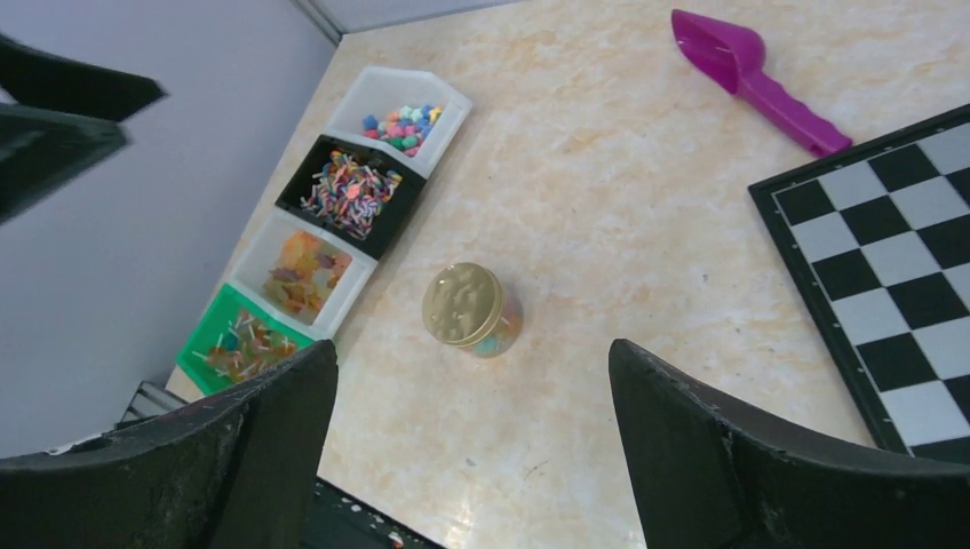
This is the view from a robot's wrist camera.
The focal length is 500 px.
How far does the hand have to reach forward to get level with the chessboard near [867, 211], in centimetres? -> ~20.8 centimetres
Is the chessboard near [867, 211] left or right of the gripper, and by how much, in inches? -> right: 12.1 inches
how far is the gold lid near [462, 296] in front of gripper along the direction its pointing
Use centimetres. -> ~21.4 centimetres
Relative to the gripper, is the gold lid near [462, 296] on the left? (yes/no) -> yes
